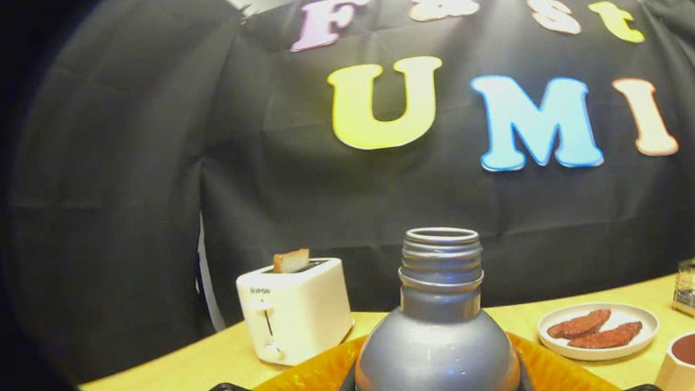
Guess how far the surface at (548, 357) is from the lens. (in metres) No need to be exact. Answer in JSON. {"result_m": 0.08}
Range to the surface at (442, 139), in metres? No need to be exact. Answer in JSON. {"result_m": 0.67}
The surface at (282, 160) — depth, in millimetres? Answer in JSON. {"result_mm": 836}
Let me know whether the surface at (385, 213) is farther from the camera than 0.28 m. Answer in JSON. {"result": true}
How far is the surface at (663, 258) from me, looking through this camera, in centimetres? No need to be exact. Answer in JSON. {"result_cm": 42}
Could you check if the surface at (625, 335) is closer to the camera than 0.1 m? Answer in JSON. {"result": false}
